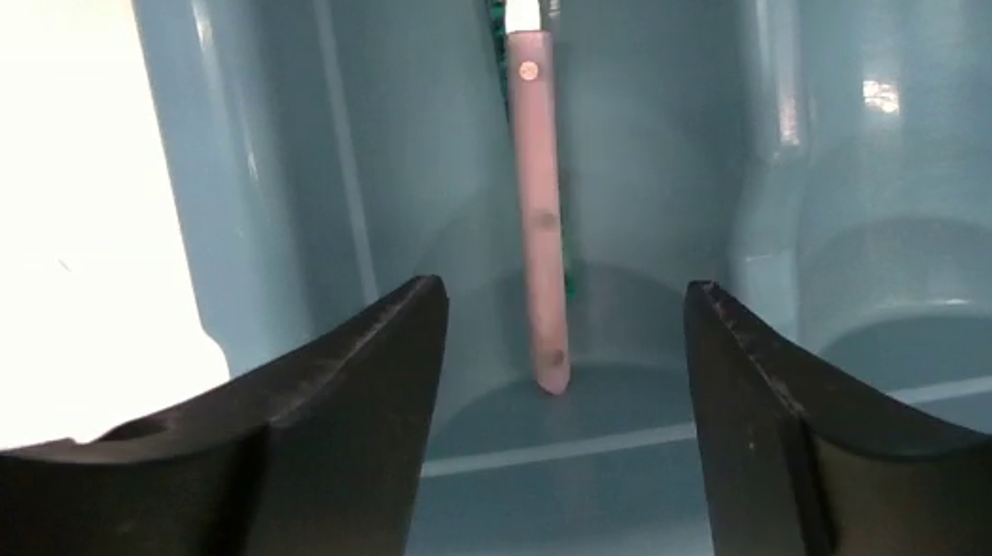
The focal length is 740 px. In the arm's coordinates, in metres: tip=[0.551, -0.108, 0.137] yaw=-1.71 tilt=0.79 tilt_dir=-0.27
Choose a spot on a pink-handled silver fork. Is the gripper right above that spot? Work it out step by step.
Pink-handled silver fork: pixel (538, 199)
Spot straight below the gripper: (538, 237)
Gap right in the picture ≈ 0.000 m
Gap up in the picture ≈ 0.012 m
Picture right, in the arm's axes = (cos(yaw), sin(yaw)) = (cos(-1.71), sin(-1.71)) = (-0.139, -0.990)
Picture up, in the arm's axes = (-sin(yaw), cos(yaw)) = (0.990, -0.139)
Move = gap right · picture right + gap up · picture up = 0.000 · (-0.139, -0.990) + 0.012 · (0.990, -0.139) = (0.012, -0.002) m
Goal = tip + move = (0.551, -0.108) + (0.012, -0.002) = (0.563, -0.110) m
Distance to move = √(0.012² + (-0.002)²) = 0.012 m
Lined up (within 0.02 m)? 0.012 < 0.02, so yes
